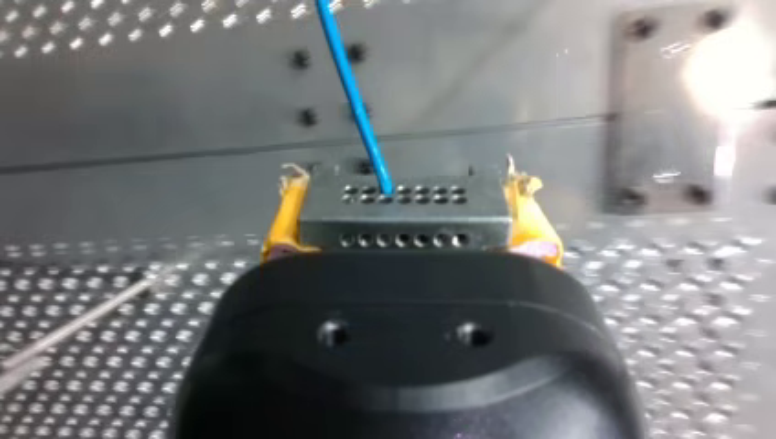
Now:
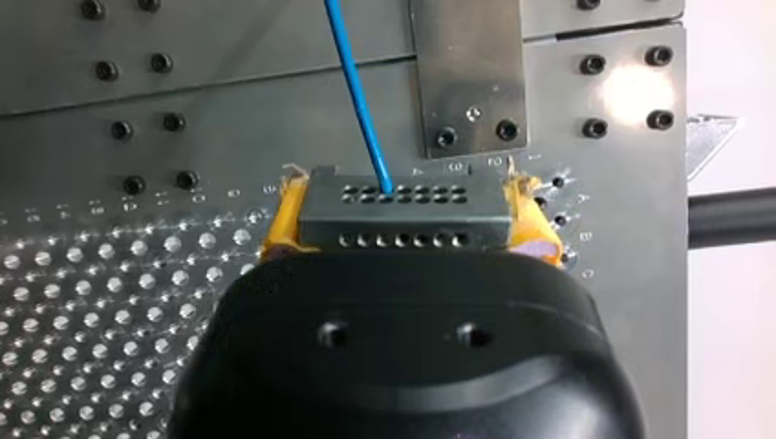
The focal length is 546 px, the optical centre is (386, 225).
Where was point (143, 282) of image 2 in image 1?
hidden
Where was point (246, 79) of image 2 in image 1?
[437, 131]
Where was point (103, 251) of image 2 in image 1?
hidden
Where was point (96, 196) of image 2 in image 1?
hidden
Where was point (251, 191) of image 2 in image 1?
hidden
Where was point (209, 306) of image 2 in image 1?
hidden
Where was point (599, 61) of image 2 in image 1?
out of view
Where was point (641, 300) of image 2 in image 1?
out of view
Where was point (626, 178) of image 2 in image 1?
out of view
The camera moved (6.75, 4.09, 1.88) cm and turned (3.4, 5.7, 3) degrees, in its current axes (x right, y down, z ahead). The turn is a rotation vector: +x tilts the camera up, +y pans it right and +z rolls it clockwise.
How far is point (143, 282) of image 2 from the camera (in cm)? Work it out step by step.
In image 1: hidden, so can't triangulate
Depth by eye ≈ 31.6 cm
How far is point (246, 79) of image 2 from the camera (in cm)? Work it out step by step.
In image 1: (437, 131)
Lens distortion: small
Without the rotation = (437, 131) rotated by (-3.4, -5.7, -3) degrees = (378, 163)
Shift in x = 378 − 246 = 132 px
Pixels from centre = 378 − 386 = -8 px
Depth = (focal length × move right − pixels from centre × move ahead) / shift = (546 × 6.75 − (-8) × 1.88) / 132 = (3685.5 − (-15.04)) / 132 = 3700.54 / 132 = 28.0 cm
